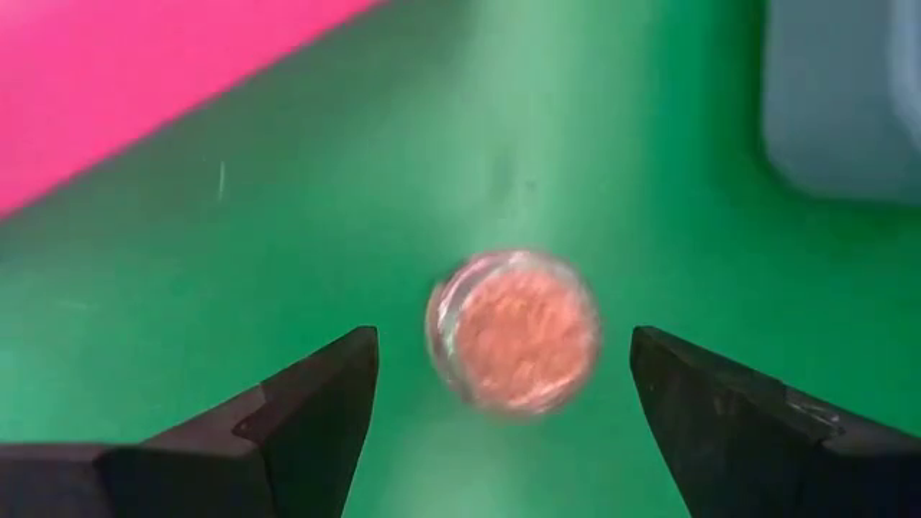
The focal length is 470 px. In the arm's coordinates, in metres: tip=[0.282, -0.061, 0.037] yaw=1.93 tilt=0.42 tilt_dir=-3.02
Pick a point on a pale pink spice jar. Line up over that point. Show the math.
Pale pink spice jar: pixel (514, 334)
Going straight down, the gripper lands at: (507, 344)
Error right in the picture ≈ 0.000 m
Error up in the picture ≈ 0.003 m
Picture right, in the arm's axes = (cos(yaw), sin(yaw)) = (cos(1.93), sin(1.93)) = (-0.352, 0.936)
Picture up, in the arm's axes = (-sin(yaw), cos(yaw)) = (-0.936, -0.352)
Move = error right × picture right + error up × picture up = 0.000 × (-0.352, 0.936) + 0.003 × (-0.936, -0.352) = (-0.003, -0.001) m
New position = tip + move = (0.282, -0.061) + (-0.003, -0.001) = (0.279, -0.062) m
Length of the move = √((-0.003)² + (-0.001)²) = 0.003 m
Already lined up (within 0.02 m)? 0.003 < 0.02, so yes
